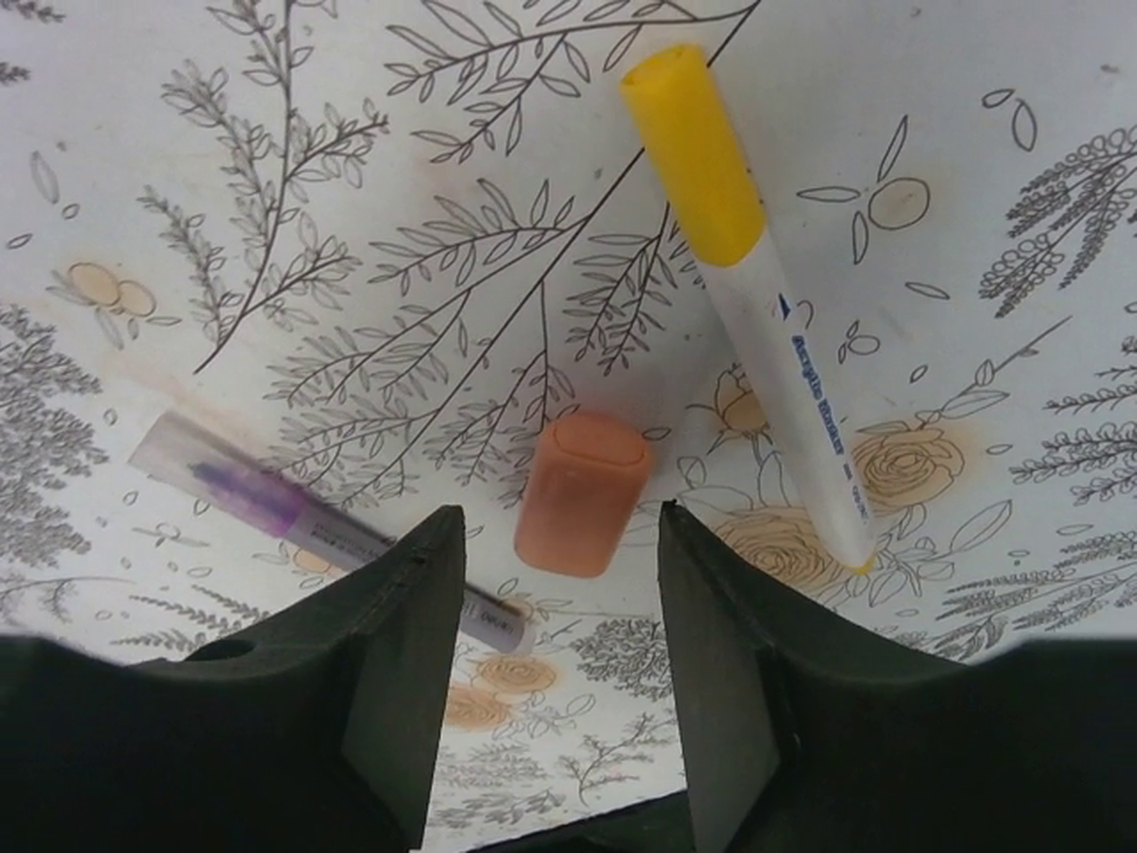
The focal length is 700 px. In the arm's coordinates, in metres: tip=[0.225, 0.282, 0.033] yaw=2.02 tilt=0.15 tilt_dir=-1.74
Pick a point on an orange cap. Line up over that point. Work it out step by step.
Orange cap: at (585, 494)
Going straight down, the gripper lands at: (562, 524)
Gap right in the image ≈ 0.004 m
Gap up in the image ≈ 0.009 m
Image right, in the arm's axes = (cos(yaw), sin(yaw)) = (cos(2.02), sin(2.02)) = (-0.434, 0.901)
Image up, in the arm's axes = (-sin(yaw), cos(yaw)) = (-0.901, -0.434)
Move = gap right · image right + gap up · image up = 0.004 · (-0.434, 0.901) + 0.009 · (-0.901, -0.434) = (-0.010, 0.000) m
Goal = tip + move = (0.225, 0.282) + (-0.010, 0.000) = (0.215, 0.282) m
Distance to move = √((-0.010)² + 0.000²) = 0.010 m
Lined up before the move (within 0.02 m)? 0.010 < 0.02, so yes
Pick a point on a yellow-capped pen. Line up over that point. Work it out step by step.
Yellow-capped pen: at (764, 320)
Going straight down, the gripper lands at: (562, 524)
Gap right in the image ≈ 0.034 m
Gap up in the image ≈ 0.049 m
Image right, in the arm's axes = (cos(yaw), sin(yaw)) = (cos(2.02), sin(2.02)) = (-0.434, 0.901)
Image up, in the arm's axes = (-sin(yaw), cos(yaw)) = (-0.901, -0.434)
Move = gap right · image right + gap up · image up = 0.034 · (-0.434, 0.901) + 0.049 · (-0.901, -0.434) = (-0.059, 0.009) m
Goal = tip + move = (0.225, 0.282) + (-0.059, 0.009) = (0.166, 0.291) m
Distance to move = √((-0.059)² + 0.009²) = 0.060 m
Lined up before the move (within 0.02 m)? 0.060 ≥ 0.02, so no
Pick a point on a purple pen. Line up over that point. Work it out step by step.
Purple pen: at (327, 519)
Going straight down, the gripper lands at: (562, 524)
Gap right in the image ≈ -0.064 m
Gap up in the image ≈ -0.024 m
Image right, in the arm's axes = (cos(yaw), sin(yaw)) = (cos(2.02), sin(2.02)) = (-0.434, 0.901)
Image up, in the arm's axes = (-sin(yaw), cos(yaw)) = (-0.901, -0.434)
Move = gap right · image right + gap up · image up = -0.064 · (-0.434, 0.901) + (-0.024) · (-0.901, -0.434) = (0.049, -0.047) m
Goal = tip + move = (0.225, 0.282) + (0.049, -0.047) = (0.274, 0.235) m
Distance to move = √(0.049² + (-0.047)²) = 0.068 m
Lined up before the move (within 0.02 m)? 0.068 ≥ 0.02, so no
